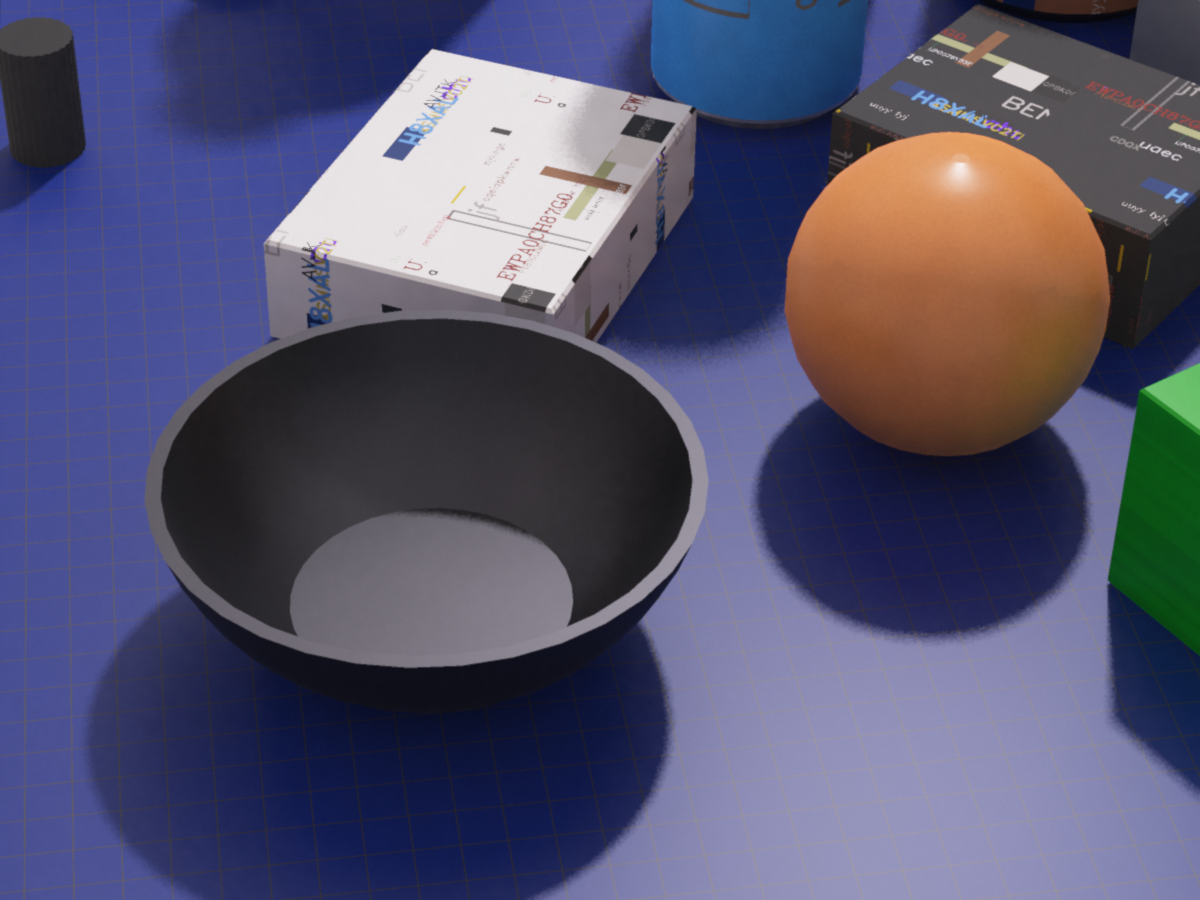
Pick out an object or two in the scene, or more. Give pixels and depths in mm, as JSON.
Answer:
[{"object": "bowl", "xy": [427, 505], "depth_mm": 573}, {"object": "cap", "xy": [41, 92], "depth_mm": 663}]

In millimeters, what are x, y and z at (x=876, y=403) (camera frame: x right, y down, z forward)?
(55, -9, 565)

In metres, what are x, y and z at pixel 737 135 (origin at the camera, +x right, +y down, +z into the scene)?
(0.034, -0.077, 0.691)

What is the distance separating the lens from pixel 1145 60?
71.3 centimetres

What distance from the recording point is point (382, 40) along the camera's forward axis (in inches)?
28.52

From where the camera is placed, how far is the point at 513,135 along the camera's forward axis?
64.1cm

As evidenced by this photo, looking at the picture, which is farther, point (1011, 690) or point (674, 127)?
point (674, 127)

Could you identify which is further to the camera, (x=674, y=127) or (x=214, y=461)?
(x=674, y=127)

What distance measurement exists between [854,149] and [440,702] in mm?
201

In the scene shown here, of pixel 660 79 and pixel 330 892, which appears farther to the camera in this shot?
pixel 660 79

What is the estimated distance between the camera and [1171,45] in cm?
70.4

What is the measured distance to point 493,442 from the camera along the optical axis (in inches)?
22.59

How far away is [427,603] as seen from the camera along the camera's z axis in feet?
1.804

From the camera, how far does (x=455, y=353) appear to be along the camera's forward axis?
1.879ft

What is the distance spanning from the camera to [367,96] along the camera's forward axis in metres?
0.703

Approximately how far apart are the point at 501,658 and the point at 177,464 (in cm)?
8.6

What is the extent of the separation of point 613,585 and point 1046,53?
198 mm

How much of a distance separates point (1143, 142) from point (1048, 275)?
94 mm
